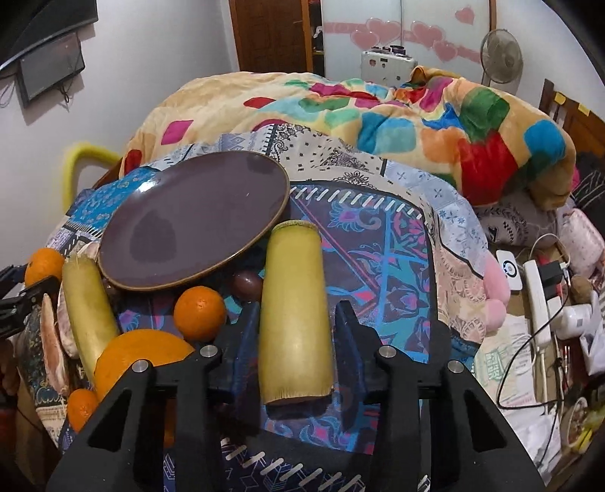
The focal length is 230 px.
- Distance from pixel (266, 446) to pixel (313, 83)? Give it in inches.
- About 37.8 inches.
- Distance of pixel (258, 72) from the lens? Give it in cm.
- About 202.2 centimetres.
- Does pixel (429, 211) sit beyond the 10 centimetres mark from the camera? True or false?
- True.
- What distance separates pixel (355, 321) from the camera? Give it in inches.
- About 3.8 inches.
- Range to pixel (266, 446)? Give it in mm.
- About 87 millimetres.
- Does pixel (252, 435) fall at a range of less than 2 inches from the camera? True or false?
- False.
